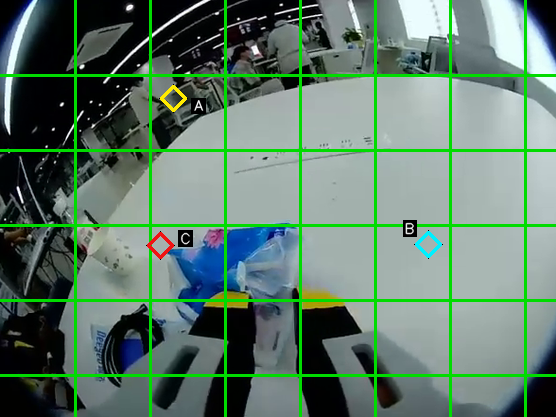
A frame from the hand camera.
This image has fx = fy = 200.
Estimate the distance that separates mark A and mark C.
Around 108.1 inches
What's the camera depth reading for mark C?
Around 11.4 inches
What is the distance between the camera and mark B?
Around 6.4 inches
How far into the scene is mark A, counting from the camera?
Around 85.8 inches
